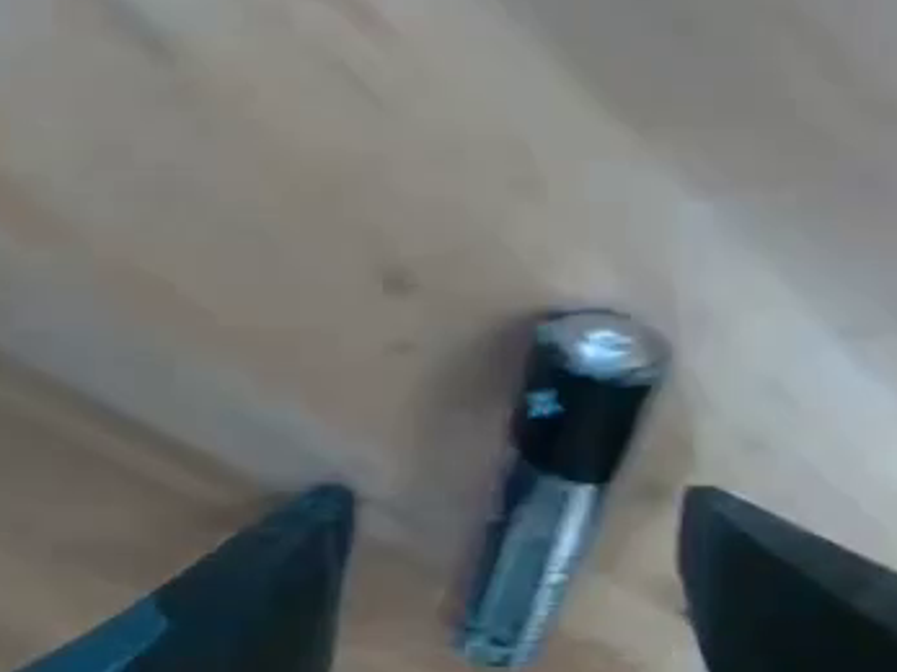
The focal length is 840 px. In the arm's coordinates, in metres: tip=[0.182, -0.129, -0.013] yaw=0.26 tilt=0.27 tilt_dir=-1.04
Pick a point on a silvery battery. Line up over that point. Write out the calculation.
Silvery battery: at (554, 487)
Going straight down, the gripper lands at: (521, 519)
Offset right in the image ≈ 0.002 m
Offset up in the image ≈ 0.014 m
Image right, in the arm's axes = (cos(yaw), sin(yaw)) = (cos(0.26), sin(0.26)) = (0.966, 0.257)
Image up, in the arm's axes = (-sin(yaw), cos(yaw)) = (-0.257, 0.966)
Move = offset right * image right + offset up * image up = 0.002 * (0.966, 0.257) + 0.014 * (-0.257, 0.966) = (-0.002, 0.014) m
Goal = tip + move = (0.182, -0.129) + (-0.002, 0.014) = (0.180, -0.115) m
Distance to move = sqrt((-0.002)^2 + 0.014^2) = 0.014 m
Lined up before moving (within 0.02 m)? 0.014 < 0.02, so yes
